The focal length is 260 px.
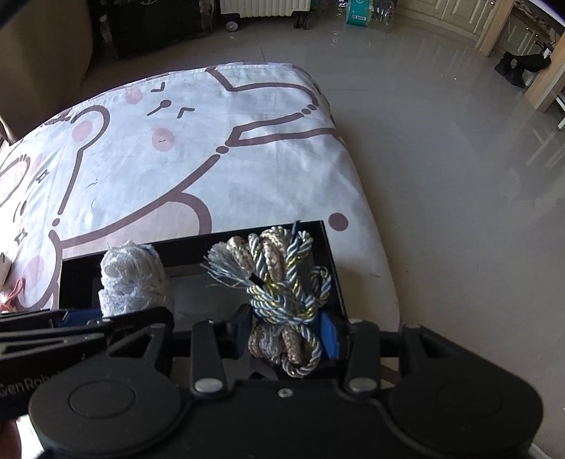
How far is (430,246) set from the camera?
0.435 meters

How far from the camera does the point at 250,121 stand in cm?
29.1

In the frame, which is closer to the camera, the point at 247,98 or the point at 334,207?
the point at 334,207

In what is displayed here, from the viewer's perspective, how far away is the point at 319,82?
2.003 ft

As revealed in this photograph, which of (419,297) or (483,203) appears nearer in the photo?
(419,297)

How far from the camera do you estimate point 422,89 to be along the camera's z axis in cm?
65.3

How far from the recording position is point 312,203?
0.824 ft

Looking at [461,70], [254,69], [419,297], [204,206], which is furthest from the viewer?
[461,70]

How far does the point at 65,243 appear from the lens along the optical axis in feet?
0.718

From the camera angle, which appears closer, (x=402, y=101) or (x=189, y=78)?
(x=189, y=78)

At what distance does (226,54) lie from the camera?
663 mm

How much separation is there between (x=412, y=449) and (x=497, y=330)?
20.90 inches

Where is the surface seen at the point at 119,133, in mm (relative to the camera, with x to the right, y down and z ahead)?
(-231, -154, 283)

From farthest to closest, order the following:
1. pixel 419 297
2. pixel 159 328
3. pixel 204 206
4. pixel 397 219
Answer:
pixel 397 219
pixel 419 297
pixel 204 206
pixel 159 328

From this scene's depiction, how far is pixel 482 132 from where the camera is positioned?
1.974ft

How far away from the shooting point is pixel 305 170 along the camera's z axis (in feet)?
0.874

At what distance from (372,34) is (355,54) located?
30.1 cm

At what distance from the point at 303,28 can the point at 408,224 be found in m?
0.884

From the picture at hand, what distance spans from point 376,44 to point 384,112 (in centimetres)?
50.4

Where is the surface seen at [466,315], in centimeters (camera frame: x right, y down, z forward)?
(32.6, 12.7, 38.6)

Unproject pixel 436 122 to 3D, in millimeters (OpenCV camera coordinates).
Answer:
(412, -340, 585)

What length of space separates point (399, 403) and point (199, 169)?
270 mm

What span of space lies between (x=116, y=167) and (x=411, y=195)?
0.501 m
